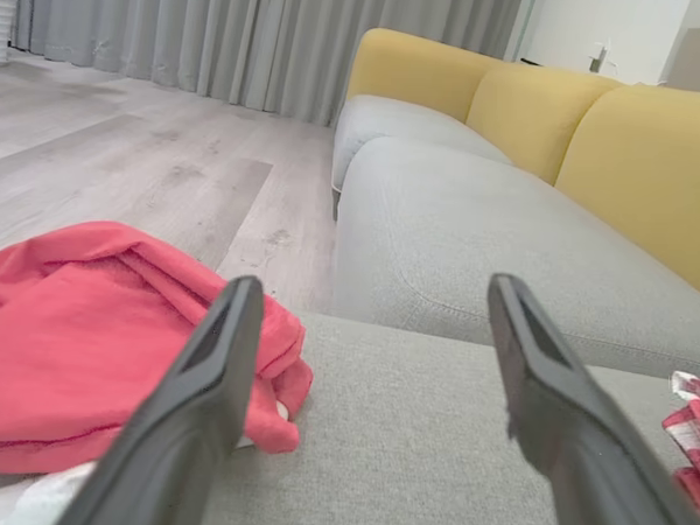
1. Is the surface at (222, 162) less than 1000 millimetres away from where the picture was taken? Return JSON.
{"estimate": false}
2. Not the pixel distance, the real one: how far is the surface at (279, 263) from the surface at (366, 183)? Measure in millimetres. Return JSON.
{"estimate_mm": 391}
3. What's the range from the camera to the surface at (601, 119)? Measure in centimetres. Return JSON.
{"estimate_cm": 149.4}
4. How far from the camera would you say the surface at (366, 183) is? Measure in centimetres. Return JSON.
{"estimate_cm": 117.5}
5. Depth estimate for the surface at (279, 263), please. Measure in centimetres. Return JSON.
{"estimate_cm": 145.9}
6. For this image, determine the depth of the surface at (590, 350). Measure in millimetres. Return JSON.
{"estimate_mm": 657}
